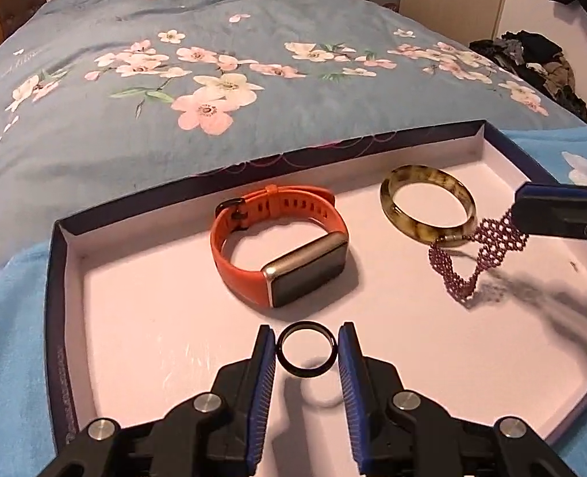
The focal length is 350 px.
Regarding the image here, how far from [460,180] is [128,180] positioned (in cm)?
29.8

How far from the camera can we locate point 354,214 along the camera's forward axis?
0.201 metres

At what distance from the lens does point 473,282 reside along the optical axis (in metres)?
0.161

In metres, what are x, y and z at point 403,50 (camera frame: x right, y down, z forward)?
(0.250, -0.433, 0.707)

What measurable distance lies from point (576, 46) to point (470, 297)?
1.734 m

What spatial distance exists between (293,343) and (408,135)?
152 mm

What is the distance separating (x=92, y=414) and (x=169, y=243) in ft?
0.322

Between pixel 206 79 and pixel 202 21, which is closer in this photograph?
pixel 206 79

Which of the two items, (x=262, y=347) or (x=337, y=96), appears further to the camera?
(x=337, y=96)

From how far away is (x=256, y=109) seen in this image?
1.309 feet

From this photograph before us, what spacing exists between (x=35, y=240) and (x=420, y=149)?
13.31 inches

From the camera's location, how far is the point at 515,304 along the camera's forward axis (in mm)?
162

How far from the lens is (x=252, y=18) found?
2.791ft

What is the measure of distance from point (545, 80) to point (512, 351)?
1.540 metres

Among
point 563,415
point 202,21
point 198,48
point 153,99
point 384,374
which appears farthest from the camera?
point 202,21

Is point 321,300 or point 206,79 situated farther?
point 206,79

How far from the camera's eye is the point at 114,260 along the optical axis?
6.85 inches

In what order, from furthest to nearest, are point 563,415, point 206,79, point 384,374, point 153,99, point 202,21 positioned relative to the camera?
point 202,21, point 206,79, point 153,99, point 563,415, point 384,374

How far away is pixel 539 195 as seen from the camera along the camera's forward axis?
12.7 centimetres

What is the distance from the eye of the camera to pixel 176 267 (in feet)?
0.567

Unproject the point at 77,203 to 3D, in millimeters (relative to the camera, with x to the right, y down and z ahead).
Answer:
(-212, -35, 300)

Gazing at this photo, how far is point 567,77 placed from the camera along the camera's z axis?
1111 mm

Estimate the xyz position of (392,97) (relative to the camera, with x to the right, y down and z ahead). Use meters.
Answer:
(0.144, -0.207, 0.477)
